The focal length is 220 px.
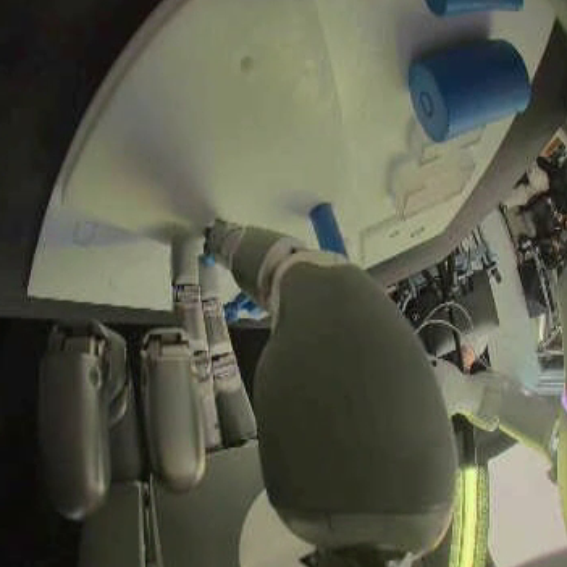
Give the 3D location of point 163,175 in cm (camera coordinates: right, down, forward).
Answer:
(-5.4, -4.2, 8.8)

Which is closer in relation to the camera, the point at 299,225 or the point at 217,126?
the point at 217,126

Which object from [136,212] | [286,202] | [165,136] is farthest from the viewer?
[286,202]

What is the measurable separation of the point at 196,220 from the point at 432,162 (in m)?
0.16

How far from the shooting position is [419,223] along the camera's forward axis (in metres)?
0.24

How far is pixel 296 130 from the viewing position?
0.10 metres

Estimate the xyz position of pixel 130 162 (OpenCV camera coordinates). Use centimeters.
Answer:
(-6.3, -4.4, 7.3)

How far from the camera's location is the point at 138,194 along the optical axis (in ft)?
0.29

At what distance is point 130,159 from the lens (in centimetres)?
7.2

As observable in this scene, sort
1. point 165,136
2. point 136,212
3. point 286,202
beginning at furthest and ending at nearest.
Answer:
point 286,202, point 136,212, point 165,136

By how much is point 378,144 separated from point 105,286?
223mm

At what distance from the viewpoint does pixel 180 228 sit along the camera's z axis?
0.12m

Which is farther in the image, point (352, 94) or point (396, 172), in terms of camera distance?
point (396, 172)

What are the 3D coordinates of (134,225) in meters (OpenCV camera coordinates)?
(-0.083, -0.029, 0.104)

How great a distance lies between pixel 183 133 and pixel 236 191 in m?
0.04

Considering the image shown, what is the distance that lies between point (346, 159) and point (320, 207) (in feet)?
0.10

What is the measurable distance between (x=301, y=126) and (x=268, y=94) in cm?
2.5

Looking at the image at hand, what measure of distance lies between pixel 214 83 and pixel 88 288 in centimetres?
16.6

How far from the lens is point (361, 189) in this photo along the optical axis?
161 millimetres

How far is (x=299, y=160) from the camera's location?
0.384 feet

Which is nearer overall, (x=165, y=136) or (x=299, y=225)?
(x=165, y=136)

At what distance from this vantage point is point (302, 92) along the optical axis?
0.08m

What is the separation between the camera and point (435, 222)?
272mm
